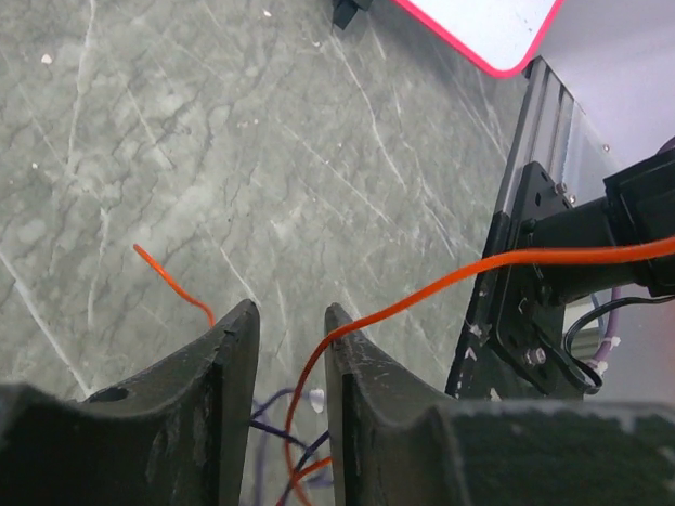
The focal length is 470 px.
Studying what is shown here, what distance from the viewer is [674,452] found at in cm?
3.3

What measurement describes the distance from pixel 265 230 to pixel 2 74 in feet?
0.395

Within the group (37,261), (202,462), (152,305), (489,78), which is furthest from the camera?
(489,78)

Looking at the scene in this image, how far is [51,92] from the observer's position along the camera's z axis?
17.6 centimetres

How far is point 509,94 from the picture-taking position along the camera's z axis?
0.458 metres

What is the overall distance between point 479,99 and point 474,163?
76mm

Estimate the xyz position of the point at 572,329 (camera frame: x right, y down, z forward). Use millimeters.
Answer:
(174, 57, 356)

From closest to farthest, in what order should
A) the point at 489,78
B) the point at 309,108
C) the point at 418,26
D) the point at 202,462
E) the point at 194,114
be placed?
the point at 202,462, the point at 194,114, the point at 309,108, the point at 418,26, the point at 489,78

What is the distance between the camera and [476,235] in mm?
339

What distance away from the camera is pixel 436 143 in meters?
0.344

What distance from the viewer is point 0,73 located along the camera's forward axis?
166 millimetres

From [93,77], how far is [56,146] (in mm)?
38

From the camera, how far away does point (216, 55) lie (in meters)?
0.236

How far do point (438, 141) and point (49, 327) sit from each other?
0.280 meters

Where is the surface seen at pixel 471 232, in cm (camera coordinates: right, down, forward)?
(9.4, -1.4, 33.6)

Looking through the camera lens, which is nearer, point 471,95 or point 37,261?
point 37,261

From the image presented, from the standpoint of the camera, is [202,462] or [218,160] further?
[218,160]

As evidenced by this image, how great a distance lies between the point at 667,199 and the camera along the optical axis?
10.68 inches

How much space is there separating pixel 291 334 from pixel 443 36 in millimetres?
231

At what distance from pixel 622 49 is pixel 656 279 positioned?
1.105 feet

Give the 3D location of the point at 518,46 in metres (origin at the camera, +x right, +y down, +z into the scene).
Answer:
(0.128, -0.147, 0.340)

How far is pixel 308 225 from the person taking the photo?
0.787 feet

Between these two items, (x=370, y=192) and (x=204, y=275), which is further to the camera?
(x=370, y=192)
